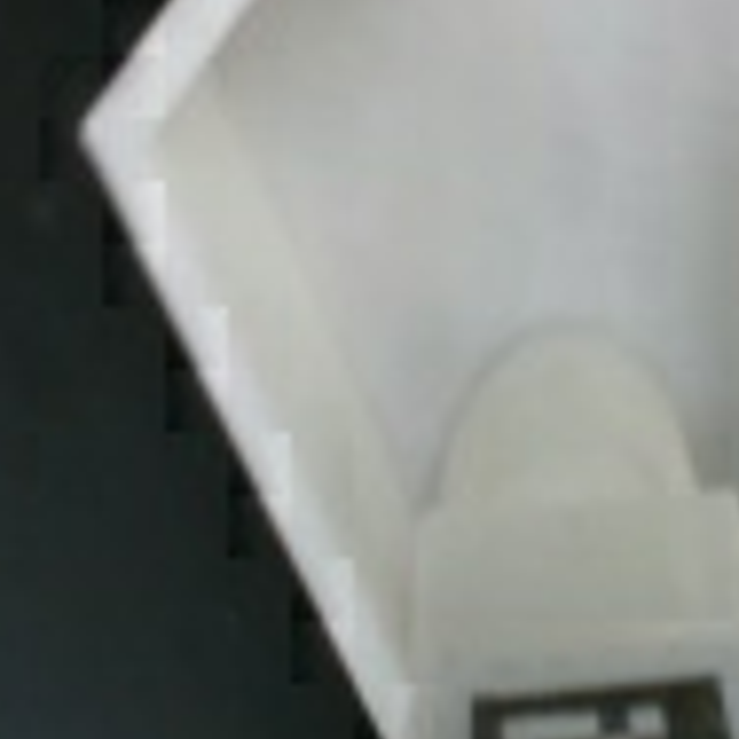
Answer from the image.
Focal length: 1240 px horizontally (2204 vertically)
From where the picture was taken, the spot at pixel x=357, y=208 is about 5.7 inches away.
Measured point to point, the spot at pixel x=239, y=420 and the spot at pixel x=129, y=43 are 1.4 inches apart.
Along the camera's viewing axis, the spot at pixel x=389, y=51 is 5.6 inches out.
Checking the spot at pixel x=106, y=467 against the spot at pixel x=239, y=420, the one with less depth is the spot at pixel x=239, y=420.
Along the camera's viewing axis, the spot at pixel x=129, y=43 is 5.8 inches out.
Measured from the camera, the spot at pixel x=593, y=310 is 5.7 inches away.
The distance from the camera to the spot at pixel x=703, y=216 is 5.6 inches.
